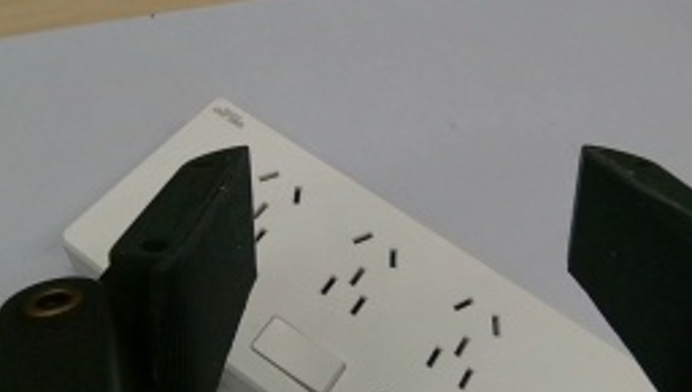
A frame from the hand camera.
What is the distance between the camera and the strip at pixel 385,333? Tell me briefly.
200mm from the camera.
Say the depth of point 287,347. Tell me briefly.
It's roughly 193mm from the lens.
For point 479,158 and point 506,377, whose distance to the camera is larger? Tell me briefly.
I'd go with point 479,158.
